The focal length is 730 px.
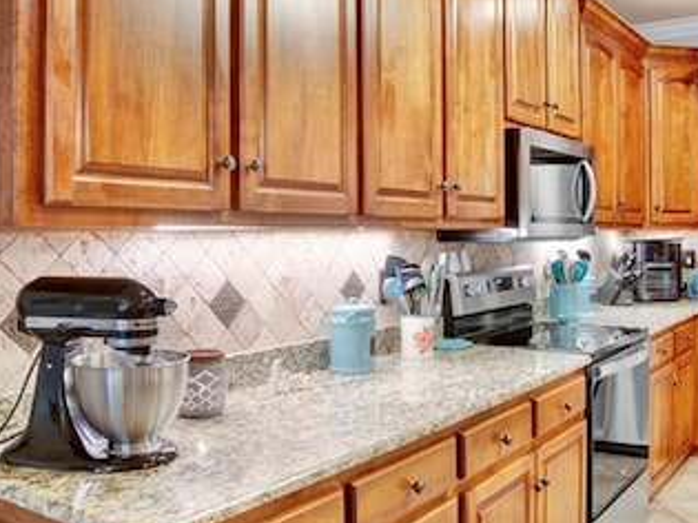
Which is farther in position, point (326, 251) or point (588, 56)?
point (588, 56)

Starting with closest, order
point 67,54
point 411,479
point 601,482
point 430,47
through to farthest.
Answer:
point 67,54, point 411,479, point 430,47, point 601,482

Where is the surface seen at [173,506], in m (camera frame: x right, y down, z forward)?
(-0.26, 0.37, 1.13)

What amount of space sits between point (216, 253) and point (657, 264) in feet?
10.2

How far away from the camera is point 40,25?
121cm

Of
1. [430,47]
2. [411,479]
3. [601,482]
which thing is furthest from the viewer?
[601,482]

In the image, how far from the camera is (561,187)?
286 cm

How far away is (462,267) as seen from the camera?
9.57 ft

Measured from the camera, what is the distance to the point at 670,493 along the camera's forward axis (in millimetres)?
3517

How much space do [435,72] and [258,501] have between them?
1411 mm

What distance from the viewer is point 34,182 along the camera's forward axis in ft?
4.03

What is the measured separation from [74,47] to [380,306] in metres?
1.50

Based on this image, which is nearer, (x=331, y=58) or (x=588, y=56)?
(x=331, y=58)

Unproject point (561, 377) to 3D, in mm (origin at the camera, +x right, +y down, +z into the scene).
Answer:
(672, 365, 2252)

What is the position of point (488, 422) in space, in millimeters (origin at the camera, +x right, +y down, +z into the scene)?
(365, 414, 1873)

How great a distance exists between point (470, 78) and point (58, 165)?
4.73 feet

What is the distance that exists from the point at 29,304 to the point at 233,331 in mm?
722

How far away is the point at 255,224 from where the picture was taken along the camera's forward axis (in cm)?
164

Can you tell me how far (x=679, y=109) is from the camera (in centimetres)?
417

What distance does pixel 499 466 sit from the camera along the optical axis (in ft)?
6.32

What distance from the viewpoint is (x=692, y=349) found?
3.88 m

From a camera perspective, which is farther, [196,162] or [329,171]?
[329,171]

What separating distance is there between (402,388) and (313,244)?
58 cm
